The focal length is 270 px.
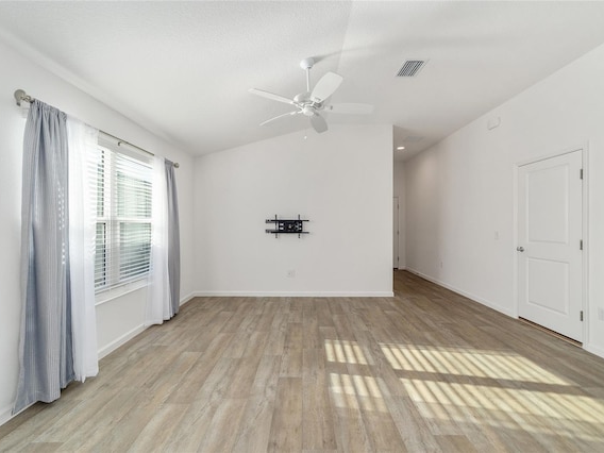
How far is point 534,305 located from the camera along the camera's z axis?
3.23 metres

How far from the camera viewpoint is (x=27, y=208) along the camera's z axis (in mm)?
1830

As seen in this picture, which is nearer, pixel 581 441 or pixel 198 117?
pixel 581 441

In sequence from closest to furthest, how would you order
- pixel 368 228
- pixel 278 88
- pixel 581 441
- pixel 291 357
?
pixel 581 441 < pixel 291 357 < pixel 278 88 < pixel 368 228

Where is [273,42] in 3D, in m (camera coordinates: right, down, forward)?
(-0.23, -1.53, 2.22)

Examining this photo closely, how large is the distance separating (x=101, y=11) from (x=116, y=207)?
6.03 ft

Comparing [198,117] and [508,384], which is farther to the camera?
[198,117]

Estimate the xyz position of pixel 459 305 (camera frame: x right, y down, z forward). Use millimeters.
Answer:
(2444, 1225, 4040)

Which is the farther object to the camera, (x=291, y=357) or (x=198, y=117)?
(x=198, y=117)

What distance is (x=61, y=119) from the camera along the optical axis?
207cm

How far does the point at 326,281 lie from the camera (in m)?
4.70

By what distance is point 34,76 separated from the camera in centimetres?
198

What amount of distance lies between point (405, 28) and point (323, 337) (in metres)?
3.07

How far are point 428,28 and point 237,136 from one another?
2952mm

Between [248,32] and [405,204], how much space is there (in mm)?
6321

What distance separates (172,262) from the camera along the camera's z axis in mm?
3755

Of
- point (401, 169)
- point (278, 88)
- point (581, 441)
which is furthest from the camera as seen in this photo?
point (401, 169)

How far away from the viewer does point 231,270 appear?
4790 mm

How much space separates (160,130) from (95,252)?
1.80 m

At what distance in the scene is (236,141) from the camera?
452cm

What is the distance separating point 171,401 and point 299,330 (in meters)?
1.55

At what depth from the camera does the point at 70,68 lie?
6.95 feet

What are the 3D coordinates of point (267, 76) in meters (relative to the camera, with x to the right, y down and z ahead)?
(-0.35, -1.53, 2.72)
